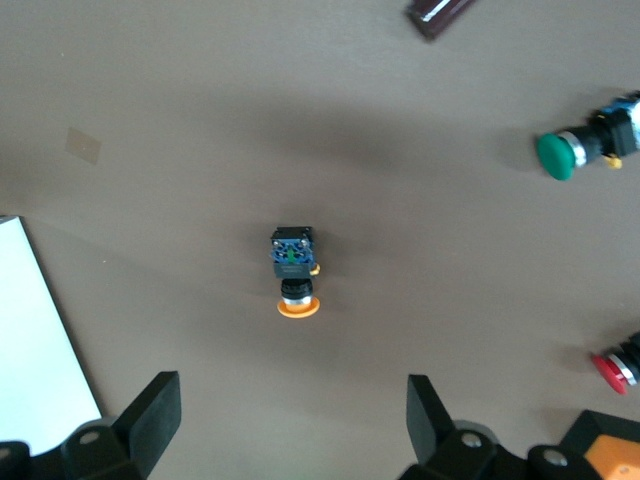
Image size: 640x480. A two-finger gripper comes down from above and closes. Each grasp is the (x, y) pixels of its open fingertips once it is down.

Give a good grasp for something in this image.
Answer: [[264, 247], [328, 248]]

